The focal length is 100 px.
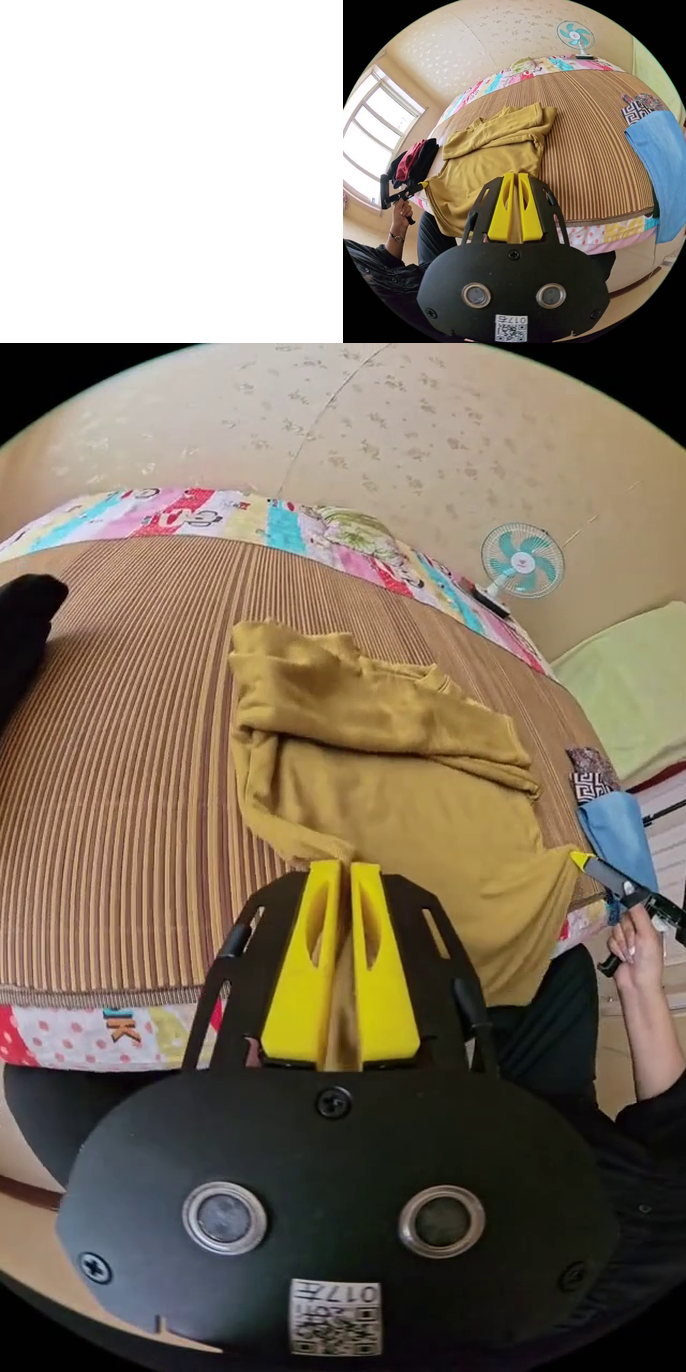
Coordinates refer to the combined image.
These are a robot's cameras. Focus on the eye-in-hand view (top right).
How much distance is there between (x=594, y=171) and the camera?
0.189m

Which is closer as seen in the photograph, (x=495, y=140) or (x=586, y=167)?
(x=586, y=167)

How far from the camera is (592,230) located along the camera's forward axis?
0.144m

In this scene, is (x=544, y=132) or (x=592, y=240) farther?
(x=544, y=132)

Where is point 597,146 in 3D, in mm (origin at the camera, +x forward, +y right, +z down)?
(208, 213, -67)

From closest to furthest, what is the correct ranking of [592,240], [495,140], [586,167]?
[592,240] → [586,167] → [495,140]

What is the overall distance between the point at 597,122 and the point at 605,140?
70mm

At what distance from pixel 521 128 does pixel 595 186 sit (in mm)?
247

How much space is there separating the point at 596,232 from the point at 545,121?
307 mm

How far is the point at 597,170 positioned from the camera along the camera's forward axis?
188 millimetres

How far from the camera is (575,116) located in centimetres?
27.1

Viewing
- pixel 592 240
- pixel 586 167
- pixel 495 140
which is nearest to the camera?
pixel 592 240

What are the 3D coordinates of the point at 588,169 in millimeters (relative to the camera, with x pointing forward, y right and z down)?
(198, 169, -7)

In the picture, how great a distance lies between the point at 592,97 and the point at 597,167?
0.314 metres

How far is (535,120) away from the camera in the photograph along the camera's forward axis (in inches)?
10.77

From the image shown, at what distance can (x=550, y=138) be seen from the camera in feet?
0.904

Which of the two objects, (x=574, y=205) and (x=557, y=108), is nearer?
(x=574, y=205)

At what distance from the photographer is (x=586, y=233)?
148 millimetres

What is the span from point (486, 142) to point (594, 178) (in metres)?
0.323

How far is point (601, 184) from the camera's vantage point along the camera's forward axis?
17.3 centimetres

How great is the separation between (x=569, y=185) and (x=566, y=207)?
0.049 m

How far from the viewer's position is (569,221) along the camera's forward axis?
17.3 cm

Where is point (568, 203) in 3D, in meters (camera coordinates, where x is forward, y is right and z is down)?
(0.190, 0.113, 0.067)
